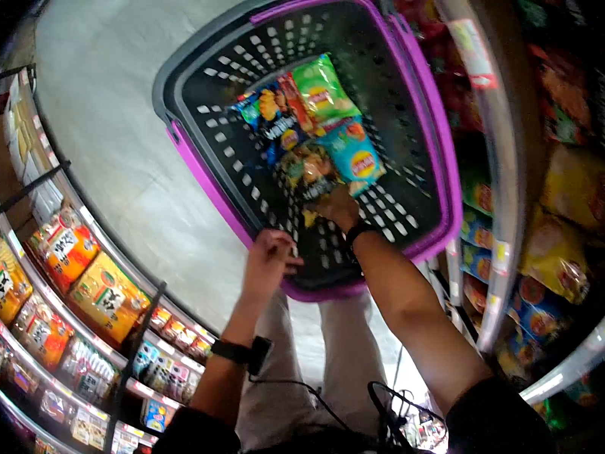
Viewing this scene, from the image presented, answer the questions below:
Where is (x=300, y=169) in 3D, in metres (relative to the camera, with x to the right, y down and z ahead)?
(-0.005, -0.165, 0.650)

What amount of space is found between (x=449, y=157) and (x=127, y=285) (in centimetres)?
132.5

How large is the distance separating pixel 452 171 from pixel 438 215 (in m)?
0.121

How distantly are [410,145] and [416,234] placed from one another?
8.04 inches

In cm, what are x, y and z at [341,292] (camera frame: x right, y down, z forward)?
(9.0, 15.1, 52.0)

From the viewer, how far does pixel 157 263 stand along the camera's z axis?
3.353 feet

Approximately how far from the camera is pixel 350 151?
0.625 m

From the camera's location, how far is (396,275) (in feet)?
0.949

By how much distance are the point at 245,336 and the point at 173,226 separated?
2.538 ft

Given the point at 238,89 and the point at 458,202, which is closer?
the point at 458,202

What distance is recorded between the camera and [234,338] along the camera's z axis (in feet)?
1.048

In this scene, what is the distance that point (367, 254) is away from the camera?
35.5 centimetres

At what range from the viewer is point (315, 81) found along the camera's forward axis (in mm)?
578

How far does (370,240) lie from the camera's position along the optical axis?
0.369 meters

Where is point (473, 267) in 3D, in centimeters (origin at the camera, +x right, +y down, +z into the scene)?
(51.5, 12.2, 55.6)

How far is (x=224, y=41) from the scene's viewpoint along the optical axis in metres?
0.271

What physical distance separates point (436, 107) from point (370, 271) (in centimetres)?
29.7

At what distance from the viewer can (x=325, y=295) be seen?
0.518 m

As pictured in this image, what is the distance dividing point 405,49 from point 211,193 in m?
0.408
